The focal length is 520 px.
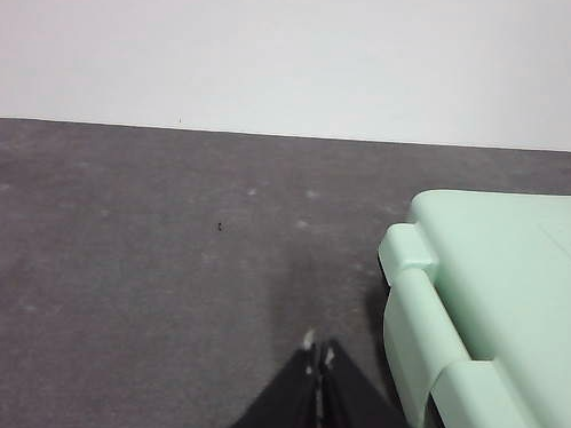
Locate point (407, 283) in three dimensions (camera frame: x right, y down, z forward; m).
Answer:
(0.067, 0.038, 0.278)

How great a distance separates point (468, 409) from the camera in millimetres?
191

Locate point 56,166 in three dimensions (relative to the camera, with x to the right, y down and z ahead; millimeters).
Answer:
(-238, -49, 564)

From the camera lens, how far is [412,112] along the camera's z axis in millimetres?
716

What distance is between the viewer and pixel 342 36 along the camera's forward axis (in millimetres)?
660

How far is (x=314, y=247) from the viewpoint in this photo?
0.447 metres

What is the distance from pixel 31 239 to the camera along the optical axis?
0.427m

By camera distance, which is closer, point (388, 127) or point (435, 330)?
point (435, 330)

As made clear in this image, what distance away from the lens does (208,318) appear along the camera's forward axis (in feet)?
1.152

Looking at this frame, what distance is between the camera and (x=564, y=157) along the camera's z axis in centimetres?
73.1

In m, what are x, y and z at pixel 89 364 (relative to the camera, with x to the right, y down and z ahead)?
(-0.113, 0.087, 0.307)

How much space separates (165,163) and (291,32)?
227 millimetres

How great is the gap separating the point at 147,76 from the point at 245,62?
0.124m

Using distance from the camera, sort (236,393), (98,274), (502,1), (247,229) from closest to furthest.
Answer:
(236,393), (98,274), (247,229), (502,1)

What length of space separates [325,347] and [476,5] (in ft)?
2.129

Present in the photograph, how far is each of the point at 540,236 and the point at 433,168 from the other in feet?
1.186

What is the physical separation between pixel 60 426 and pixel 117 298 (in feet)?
0.362

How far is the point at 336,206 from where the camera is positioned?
1.726 ft

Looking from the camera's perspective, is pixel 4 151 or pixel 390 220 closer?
pixel 390 220

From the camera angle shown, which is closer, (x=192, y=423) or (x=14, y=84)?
(x=192, y=423)

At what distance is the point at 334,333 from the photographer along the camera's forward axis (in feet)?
1.131

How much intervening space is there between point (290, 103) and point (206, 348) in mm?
445

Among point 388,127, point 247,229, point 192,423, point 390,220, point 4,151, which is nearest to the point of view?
point 192,423
